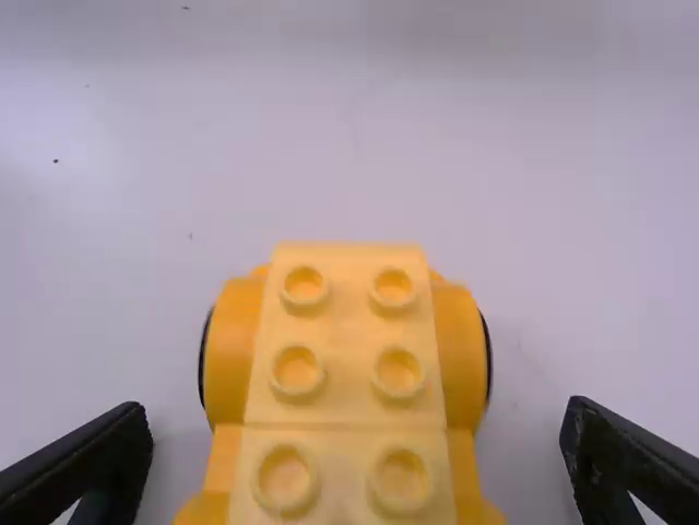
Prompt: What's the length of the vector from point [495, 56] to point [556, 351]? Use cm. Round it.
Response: It comes to 17 centimetres.

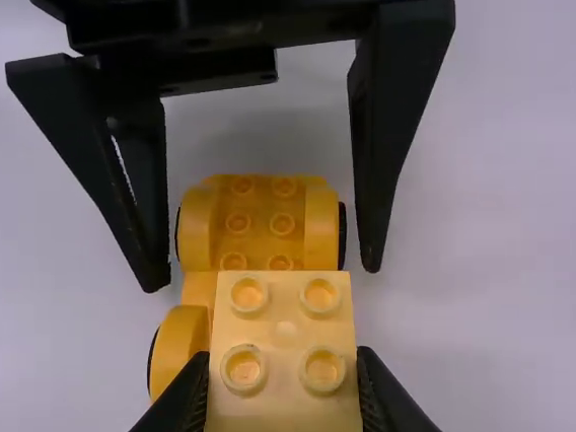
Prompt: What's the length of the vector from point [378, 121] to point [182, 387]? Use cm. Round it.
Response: It comes to 8 centimetres.

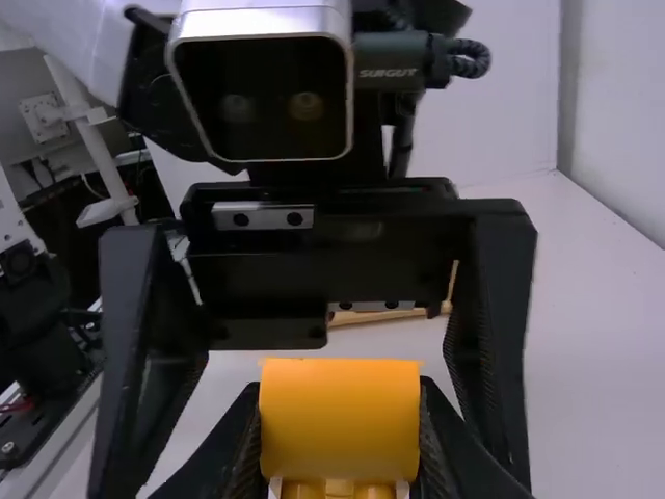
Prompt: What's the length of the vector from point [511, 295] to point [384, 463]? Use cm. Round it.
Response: It comes to 6 centimetres.

